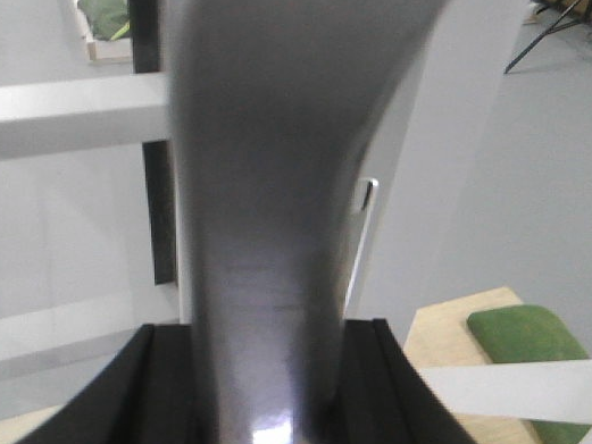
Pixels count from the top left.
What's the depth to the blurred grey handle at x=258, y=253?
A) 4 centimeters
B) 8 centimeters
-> B) 8 centimeters
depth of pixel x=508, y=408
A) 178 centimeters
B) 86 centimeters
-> B) 86 centimeters
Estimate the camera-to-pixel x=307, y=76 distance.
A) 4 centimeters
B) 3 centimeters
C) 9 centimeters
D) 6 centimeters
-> D) 6 centimeters
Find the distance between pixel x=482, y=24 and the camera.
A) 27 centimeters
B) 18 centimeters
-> B) 18 centimeters
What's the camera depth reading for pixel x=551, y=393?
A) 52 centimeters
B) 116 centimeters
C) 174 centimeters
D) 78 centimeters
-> D) 78 centimeters
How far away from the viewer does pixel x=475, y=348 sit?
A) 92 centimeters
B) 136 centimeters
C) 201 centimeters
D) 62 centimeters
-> B) 136 centimeters
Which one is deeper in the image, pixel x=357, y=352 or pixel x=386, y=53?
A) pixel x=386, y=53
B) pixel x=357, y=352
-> B) pixel x=357, y=352
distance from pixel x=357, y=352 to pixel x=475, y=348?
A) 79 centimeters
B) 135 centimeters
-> B) 135 centimeters
